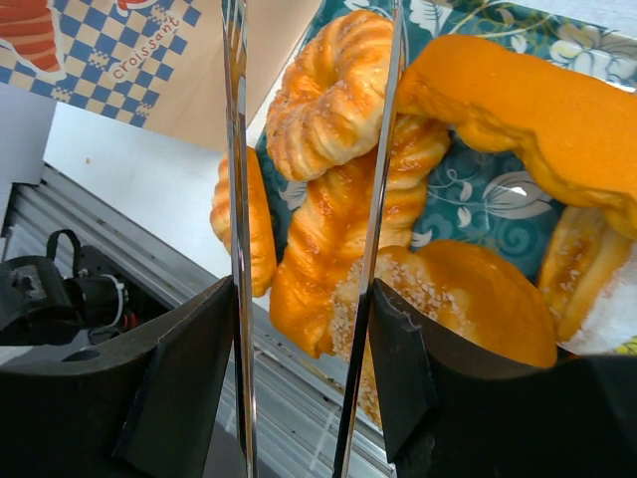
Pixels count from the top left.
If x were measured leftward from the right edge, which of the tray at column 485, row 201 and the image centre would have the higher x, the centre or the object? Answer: The centre
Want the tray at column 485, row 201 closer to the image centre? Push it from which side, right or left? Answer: Right
